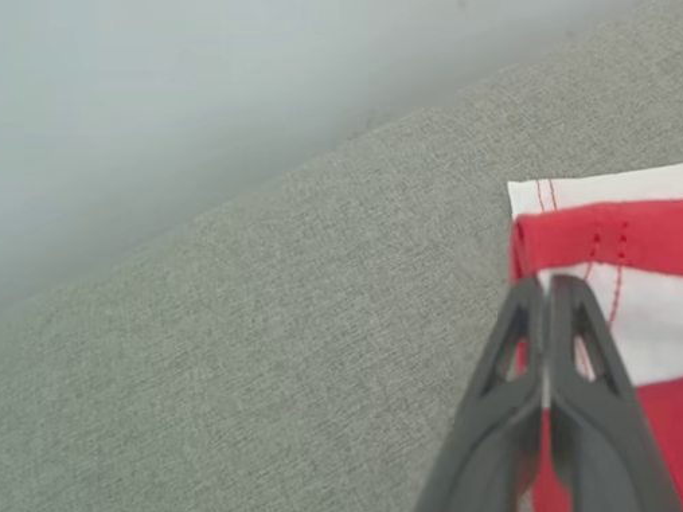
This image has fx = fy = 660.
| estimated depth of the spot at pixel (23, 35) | 34 centimetres |
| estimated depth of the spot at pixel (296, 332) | 24 centimetres |
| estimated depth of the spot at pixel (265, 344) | 25 centimetres |
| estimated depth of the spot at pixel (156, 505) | 23 centimetres |
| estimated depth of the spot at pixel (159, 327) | 27 centimetres |
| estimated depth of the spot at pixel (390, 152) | 29 centimetres |
